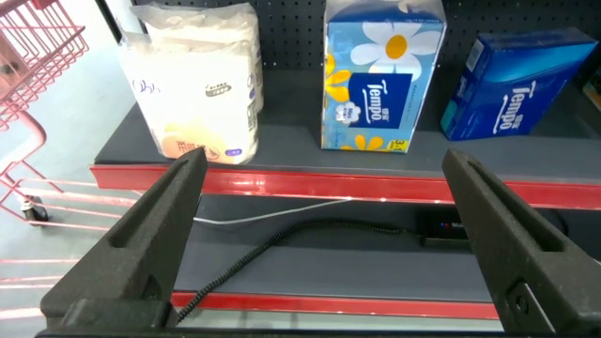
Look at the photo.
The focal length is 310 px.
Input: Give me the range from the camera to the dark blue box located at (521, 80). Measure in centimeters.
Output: 42.5 cm
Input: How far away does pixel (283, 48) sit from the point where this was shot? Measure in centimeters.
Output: 61.4 cm
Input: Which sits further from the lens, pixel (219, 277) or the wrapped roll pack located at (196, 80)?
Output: pixel (219, 277)
